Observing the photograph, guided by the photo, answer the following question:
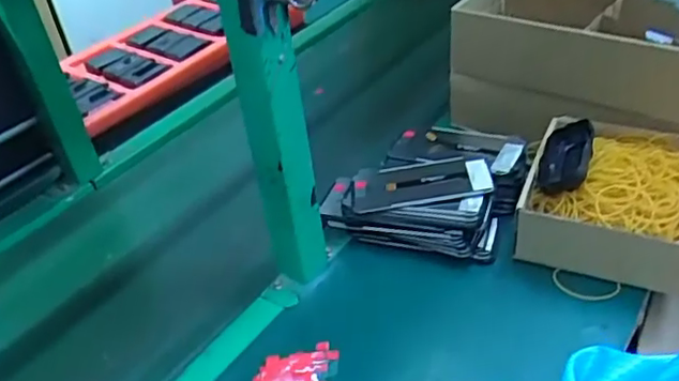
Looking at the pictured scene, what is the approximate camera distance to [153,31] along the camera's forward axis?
1.18 meters

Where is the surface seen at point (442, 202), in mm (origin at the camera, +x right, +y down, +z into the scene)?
(114, 14, 709)

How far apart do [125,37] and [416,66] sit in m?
0.52

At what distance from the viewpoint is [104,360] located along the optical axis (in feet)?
2.12

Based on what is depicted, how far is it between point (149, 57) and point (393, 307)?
677 mm

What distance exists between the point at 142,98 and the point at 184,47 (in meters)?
0.15

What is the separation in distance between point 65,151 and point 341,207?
1.366ft

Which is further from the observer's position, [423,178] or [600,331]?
[423,178]

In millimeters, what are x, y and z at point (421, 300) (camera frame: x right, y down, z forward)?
(87, 116, 681)

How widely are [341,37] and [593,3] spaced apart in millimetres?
509

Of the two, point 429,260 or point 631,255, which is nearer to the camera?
point 631,255

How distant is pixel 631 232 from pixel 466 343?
0.636 feet

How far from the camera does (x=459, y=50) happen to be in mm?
868

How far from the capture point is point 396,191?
2.407 feet

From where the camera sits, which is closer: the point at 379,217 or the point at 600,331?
the point at 600,331

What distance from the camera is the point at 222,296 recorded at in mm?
738

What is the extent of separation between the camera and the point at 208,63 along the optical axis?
1.12 meters

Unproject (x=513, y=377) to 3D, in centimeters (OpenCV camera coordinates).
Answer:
(16.4, 17.6, 60.8)

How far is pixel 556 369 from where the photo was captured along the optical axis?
0.60 metres

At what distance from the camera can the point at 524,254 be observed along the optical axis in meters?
0.70

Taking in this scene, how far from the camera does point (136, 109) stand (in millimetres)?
1018
